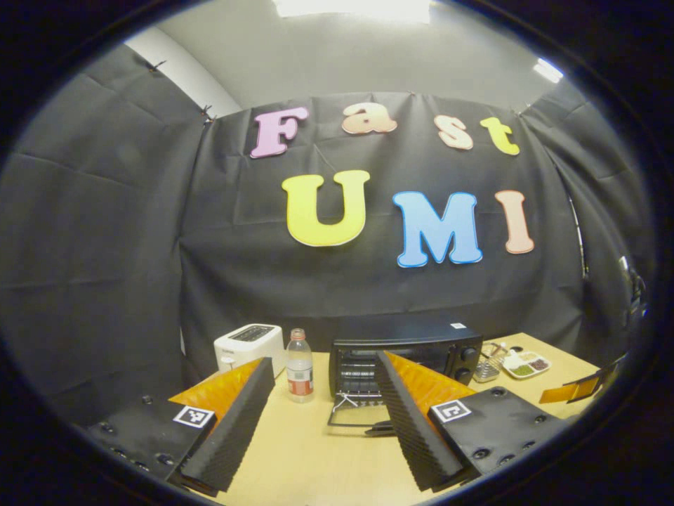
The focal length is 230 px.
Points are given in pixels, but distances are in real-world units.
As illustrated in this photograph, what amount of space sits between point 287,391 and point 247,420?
1.849 feet

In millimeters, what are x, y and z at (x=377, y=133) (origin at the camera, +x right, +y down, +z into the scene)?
(202, -636, 908)

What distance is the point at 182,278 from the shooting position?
825 millimetres

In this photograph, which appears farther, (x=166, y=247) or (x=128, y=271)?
(x=166, y=247)

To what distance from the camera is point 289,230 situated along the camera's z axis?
0.860m

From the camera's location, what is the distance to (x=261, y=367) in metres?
0.120

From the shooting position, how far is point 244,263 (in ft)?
2.803

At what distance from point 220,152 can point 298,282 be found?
888 mm

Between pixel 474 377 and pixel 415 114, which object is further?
pixel 415 114

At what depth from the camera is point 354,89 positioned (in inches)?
80.55

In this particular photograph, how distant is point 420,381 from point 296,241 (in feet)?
2.602

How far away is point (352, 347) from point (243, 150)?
1109mm

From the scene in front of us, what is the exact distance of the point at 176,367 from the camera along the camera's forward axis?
2.158ft

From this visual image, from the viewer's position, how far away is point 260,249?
85.5cm

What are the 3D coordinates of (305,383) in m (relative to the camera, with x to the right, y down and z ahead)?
(-0.070, 0.359, 0.457)

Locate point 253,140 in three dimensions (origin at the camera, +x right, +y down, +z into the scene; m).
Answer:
(-0.423, -0.677, 0.992)

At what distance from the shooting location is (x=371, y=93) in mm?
976

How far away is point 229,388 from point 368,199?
86.3cm

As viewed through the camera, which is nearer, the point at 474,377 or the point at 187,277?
the point at 474,377

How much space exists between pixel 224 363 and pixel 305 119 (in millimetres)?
1264

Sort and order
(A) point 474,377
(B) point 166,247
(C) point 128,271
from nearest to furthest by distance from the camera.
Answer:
1. (A) point 474,377
2. (C) point 128,271
3. (B) point 166,247

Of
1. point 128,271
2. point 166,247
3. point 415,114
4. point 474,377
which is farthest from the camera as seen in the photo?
point 415,114

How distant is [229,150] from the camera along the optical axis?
38.39 inches
